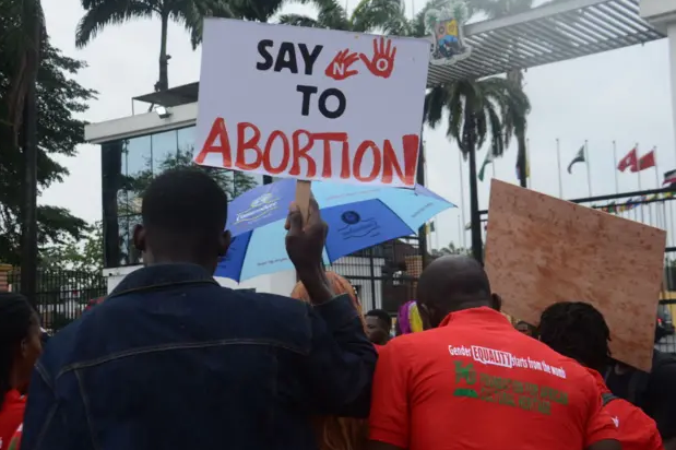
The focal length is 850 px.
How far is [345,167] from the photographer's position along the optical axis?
2.71m

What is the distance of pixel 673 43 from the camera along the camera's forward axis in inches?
449

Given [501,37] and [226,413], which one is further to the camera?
[501,37]

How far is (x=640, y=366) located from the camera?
127 inches

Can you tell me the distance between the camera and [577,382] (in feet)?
7.64

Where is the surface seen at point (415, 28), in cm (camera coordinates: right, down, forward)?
(258, -652, 2816)

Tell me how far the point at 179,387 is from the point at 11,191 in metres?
25.4

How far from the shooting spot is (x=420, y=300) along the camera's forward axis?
2593mm

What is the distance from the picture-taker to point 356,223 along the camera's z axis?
21.8 ft

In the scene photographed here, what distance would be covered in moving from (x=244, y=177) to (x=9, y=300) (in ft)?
59.2

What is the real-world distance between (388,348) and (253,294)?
493 mm

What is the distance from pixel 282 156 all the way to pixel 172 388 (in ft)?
3.44

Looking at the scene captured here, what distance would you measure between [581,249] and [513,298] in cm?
34

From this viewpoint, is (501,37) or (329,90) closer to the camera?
(329,90)

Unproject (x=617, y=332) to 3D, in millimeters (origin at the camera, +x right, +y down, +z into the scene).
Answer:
(1084, 417, 3289)

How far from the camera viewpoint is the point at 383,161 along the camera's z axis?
272 cm

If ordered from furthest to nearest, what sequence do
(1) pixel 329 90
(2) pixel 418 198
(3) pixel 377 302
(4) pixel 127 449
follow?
(3) pixel 377 302 > (2) pixel 418 198 > (1) pixel 329 90 > (4) pixel 127 449

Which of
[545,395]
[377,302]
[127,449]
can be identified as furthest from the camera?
[377,302]

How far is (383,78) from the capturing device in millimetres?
2740

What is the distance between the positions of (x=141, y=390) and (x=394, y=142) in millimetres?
1295

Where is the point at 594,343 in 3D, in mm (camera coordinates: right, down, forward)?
(895, 413, 2959)

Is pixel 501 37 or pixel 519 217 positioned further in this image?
pixel 501 37

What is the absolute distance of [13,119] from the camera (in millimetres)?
22437
